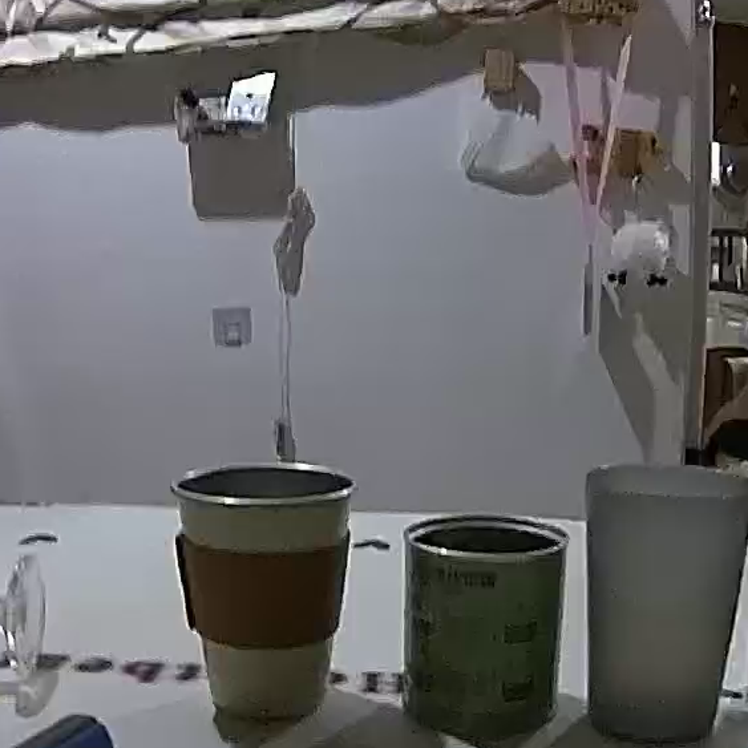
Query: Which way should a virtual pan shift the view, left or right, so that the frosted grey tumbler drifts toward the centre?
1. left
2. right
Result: 2.
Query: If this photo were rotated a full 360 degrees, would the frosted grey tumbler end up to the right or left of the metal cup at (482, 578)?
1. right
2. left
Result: 1.
